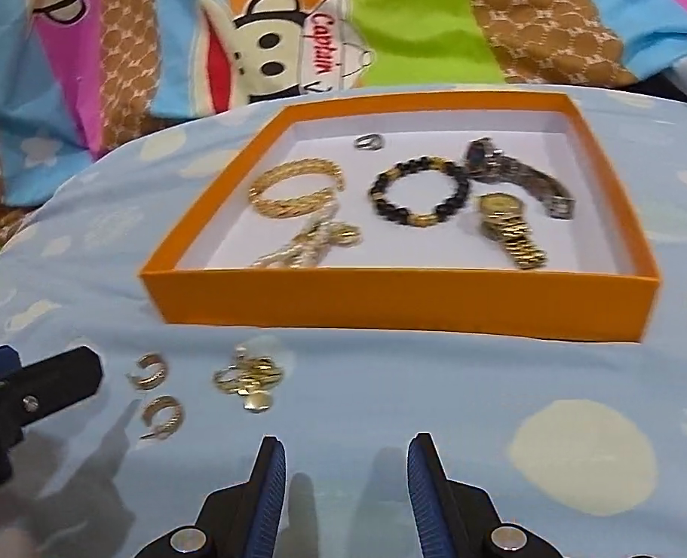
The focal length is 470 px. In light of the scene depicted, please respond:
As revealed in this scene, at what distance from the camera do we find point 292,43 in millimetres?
485

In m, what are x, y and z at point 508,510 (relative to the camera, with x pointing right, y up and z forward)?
(0.047, -0.065, 0.115)

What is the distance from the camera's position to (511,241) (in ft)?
0.66

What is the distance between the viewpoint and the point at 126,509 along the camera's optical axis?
0.451 feet

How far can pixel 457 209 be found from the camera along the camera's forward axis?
0.772ft

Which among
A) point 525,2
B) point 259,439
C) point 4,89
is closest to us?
point 259,439

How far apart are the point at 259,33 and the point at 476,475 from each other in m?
0.50

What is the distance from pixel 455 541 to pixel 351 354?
0.344 feet

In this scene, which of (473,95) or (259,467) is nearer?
(259,467)

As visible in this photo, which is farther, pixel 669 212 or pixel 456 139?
pixel 456 139

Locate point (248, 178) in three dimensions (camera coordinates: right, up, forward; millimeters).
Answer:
(-59, 64, 284)

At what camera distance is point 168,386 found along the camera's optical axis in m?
0.18

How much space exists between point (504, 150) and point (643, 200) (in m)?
0.10

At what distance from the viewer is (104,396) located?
0.18 meters

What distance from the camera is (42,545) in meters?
0.13

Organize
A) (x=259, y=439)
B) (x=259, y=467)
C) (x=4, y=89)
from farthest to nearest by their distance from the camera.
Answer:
(x=4, y=89), (x=259, y=439), (x=259, y=467)

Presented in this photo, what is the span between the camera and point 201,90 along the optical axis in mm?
516

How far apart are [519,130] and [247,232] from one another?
0.20m

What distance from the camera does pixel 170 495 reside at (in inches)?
5.52

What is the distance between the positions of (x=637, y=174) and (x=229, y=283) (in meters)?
0.24

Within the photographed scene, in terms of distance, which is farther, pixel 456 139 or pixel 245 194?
pixel 456 139

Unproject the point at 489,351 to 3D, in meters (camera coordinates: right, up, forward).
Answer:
(0.053, -0.025, 0.161)

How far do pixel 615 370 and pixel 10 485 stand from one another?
0.824ft
